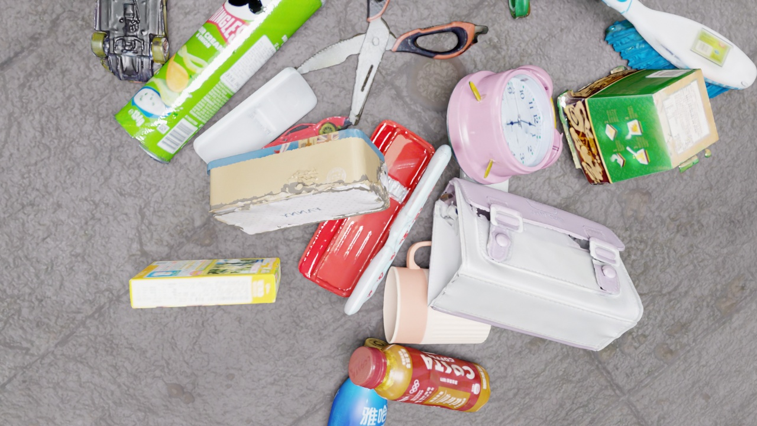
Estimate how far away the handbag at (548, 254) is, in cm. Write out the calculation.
Edge pixels: (431, 244), (641, 300)
True size ≈ 22.8 cm
Size in pixels = √((641 − 431)² + (300 − 244)²) = 217 px
Focal length ≈ 540 px
Distance from the camera = focal length × true size / size in pixels = 540 × 22.8 / 217 = 56.7 cm
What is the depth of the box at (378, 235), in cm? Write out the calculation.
Edge pixels: (446, 144), (346, 314)
True size ≈ 20.9 cm
Size in pixels = √((446 − 346)² + (314 − 144)²) = 197 px
Distance from the camera = focal length × true size / size in pixels = 540 × 20.9 / 197 = 57.3 cm
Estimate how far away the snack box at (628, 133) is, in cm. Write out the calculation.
Edge pixels: (562, 125), (716, 125)
True size ≈ 16.3 cm
Size in pixels = 716 − 562 = 154 px
Distance from the camera = focal length × true size / size in pixels = 540 × 16.3 / 154 = 57.2 cm
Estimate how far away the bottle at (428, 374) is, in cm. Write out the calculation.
Edge pixels: (349, 361), (490, 395)
True size ≈ 15.9 cm
Size in pixels = √((490 − 349)² + (395 − 361)²) = 145 px
Distance from the camera = focal length × true size / size in pixels = 540 × 15.9 / 145 = 59.2 cm
